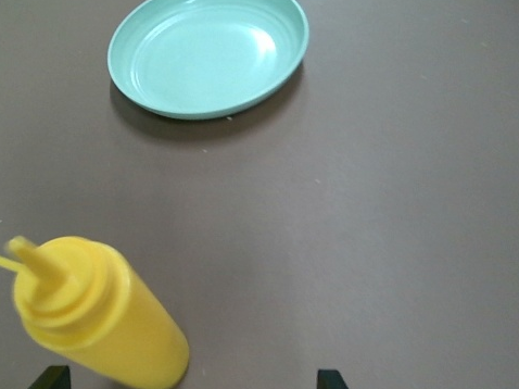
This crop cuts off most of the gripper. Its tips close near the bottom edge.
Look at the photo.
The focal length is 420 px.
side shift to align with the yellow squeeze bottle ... Left by 45 mm.
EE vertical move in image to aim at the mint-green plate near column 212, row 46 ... Up.
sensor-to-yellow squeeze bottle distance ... 166 mm.
